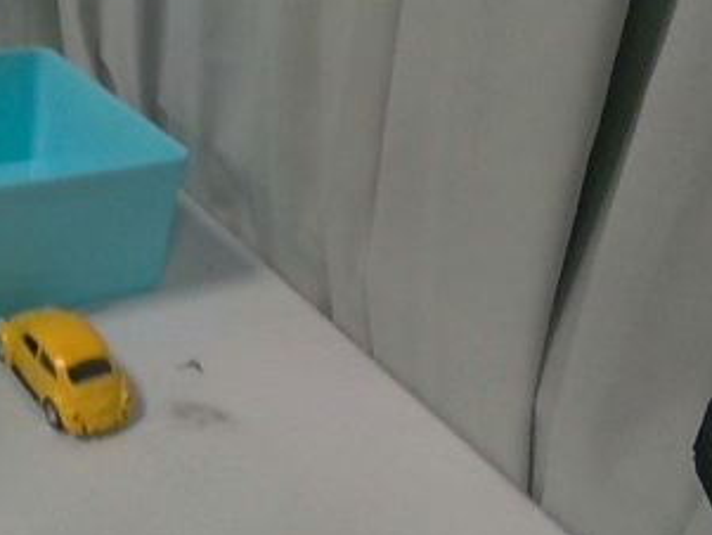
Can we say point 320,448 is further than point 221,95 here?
No

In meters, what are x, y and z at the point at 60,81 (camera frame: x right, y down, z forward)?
(-0.224, -0.141, 0.687)

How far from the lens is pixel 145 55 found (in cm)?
73.4

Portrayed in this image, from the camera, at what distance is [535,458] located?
51.4 centimetres

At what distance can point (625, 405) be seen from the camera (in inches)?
17.41

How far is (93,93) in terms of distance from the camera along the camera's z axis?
654 millimetres

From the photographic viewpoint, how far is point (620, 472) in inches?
18.14

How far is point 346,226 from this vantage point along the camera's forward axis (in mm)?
590

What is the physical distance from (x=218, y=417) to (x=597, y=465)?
201mm

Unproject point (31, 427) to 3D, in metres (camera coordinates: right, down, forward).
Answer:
(-0.176, 0.087, 0.497)

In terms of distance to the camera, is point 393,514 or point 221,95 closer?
point 393,514

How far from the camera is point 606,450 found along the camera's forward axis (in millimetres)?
462

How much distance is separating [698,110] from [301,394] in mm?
290

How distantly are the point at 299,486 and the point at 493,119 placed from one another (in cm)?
21.2

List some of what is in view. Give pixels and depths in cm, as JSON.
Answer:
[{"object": "toy", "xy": [65, 368], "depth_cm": 48.6}]

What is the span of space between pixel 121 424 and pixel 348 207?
0.618 feet

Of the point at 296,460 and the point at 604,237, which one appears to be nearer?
the point at 604,237

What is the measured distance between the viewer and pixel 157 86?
2.437ft
